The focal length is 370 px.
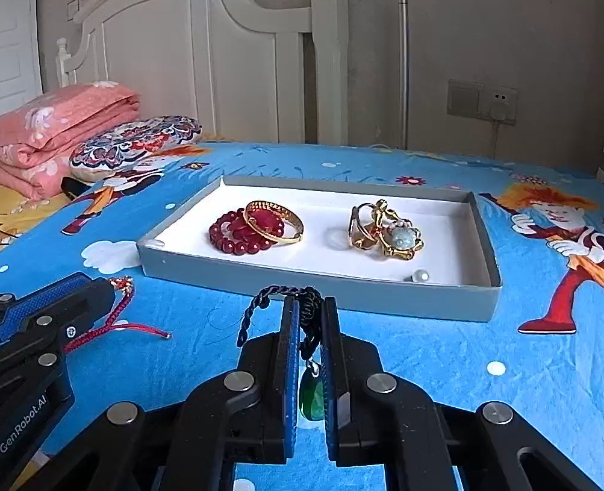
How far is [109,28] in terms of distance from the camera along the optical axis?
1182 mm

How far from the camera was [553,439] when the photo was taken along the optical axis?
15.3cm

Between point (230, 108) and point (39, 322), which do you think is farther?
point (230, 108)

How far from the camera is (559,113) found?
2.239 feet

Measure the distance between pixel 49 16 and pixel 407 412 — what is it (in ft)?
7.914

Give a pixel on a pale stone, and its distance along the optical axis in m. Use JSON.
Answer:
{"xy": [404, 238], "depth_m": 0.310}

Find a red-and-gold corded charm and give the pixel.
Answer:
(113, 315)

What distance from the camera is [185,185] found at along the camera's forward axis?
1.640 feet

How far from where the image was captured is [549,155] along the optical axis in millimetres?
739

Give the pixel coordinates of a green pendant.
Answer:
(312, 397)

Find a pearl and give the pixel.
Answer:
(418, 278)

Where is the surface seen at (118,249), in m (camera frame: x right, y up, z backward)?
(-0.194, -0.006, -0.360)

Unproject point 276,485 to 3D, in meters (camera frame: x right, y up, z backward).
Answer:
(-0.013, -0.120, -0.157)

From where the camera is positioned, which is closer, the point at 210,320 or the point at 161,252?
the point at 210,320

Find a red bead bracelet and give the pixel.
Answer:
[233, 237]

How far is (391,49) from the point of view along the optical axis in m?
0.819

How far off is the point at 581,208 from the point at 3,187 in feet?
5.674

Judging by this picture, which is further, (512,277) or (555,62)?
(555,62)

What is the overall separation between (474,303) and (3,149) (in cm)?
149.2

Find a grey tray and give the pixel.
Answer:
[305,271]

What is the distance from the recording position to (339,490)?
0.502ft

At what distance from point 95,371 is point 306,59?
0.917 metres

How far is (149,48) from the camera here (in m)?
1.130
